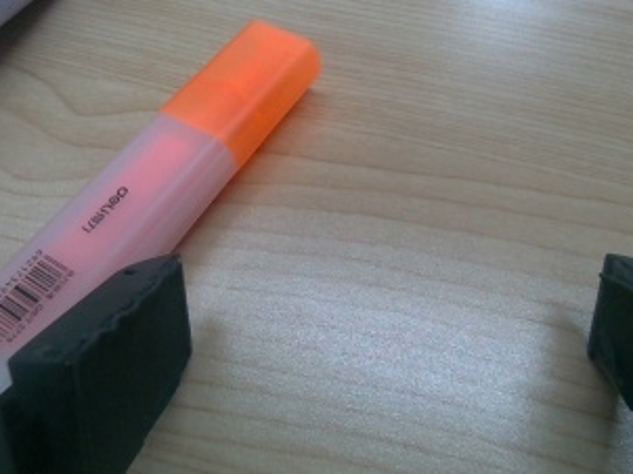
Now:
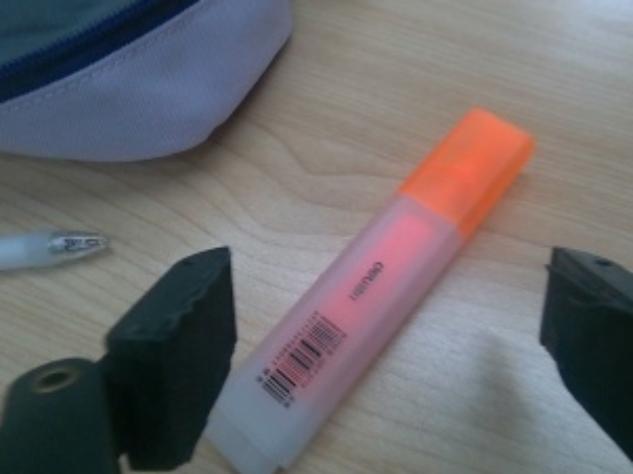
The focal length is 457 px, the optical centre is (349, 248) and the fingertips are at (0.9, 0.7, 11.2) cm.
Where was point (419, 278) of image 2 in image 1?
[176, 202]
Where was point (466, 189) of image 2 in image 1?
[236, 102]
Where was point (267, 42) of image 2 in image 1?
out of view
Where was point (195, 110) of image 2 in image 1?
out of view
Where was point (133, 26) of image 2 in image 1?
out of view
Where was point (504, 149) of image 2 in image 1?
[282, 59]
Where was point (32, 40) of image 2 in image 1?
out of view
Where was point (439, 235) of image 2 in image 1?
[199, 152]
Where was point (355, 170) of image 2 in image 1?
[133, 108]
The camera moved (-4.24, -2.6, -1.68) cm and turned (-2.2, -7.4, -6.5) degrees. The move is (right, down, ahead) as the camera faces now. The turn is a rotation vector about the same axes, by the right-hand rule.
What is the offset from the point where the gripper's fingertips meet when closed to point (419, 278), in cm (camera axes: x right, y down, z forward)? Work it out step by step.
In image 1: (176, 202)
Lens distortion: small
Corrected for the turn = (176, 202) rotated by (2.2, 7.4, 6.5) degrees = (247, 171)
Disparity in x = 247 − 419 = -172 px
Pixels from centre = 247 − 349 = -102 px
Depth = (focal length × move right − pixels from centre × move ahead) / disparity = (457 × (-4.24) − (-102) × (-1.68)) / (-172) = (-1937.68 − 171.36) / (-172) = -2109.04 / (-172) = 12.3 cm
Right of the camera = (x − centre x) × depth / focal length = (419 − 349) × 12.3 / 457 = 1.9 cm
Down from the camera = (y − centre y) × depth / focal length = (278 − 248) × 12.3 / 457 = 0.8 cm
Offset = (right, down, depth) − fingertips = (1.9, 0.8, 12.3) − (0.9, 0.7, 11.2) = (1.0, 0.1, 1.1) cm
If I closed now, would that point be between the fingertips? maybe
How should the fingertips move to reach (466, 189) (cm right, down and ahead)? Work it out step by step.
In image 1: (236, 102)
Lens distortion: small
Corrected for the turn = (236, 102) rotated by (2.2, 7.4, 6.5) degrees = (314, 77)
Disparity in x = 314 − 466 = -152 px
Pixels from centre = 314 − 349 = -35 px
Depth = (focal length × move right − pixels from centre × move ahead) / disparity = (457 × (-4.24) − (-35) × (-1.68)) / (-152) = (-1937.68 − 58.8) / (-152) = -1996.48 / (-152) = 13.1 cm
Right of the camera = (x − centre x) × depth / focal length = (466 − 349) × 13.1 / 457 = 3.4 cm
Down from the camera = (y − centre y) × depth / focal length = (189 − 248) × 13.1 / 457 = -1.7 cm
Offset = (right, down, depth) − fingertips = (3.4, -1.7, 13.1) − (0.9, 0.7, 11.2) = (2.5, -2.4, 1.9) cm
If I closed now, would that point be between the fingertips? no
